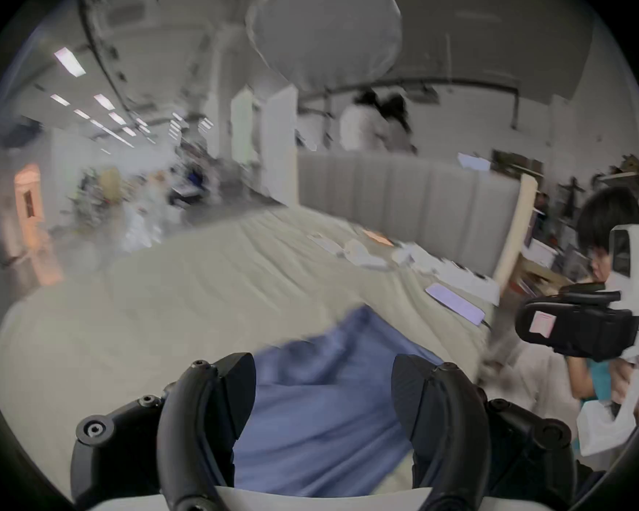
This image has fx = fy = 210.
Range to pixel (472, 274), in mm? 588
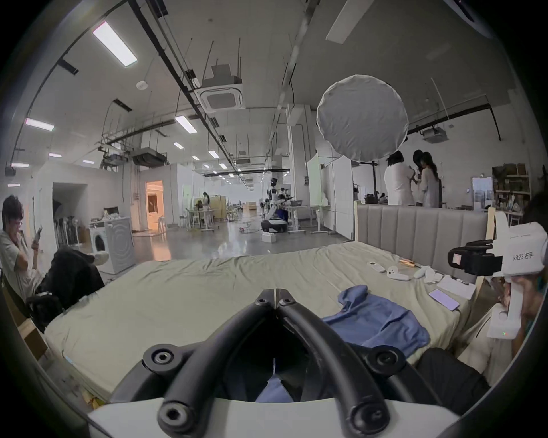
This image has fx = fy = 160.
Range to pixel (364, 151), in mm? 1298
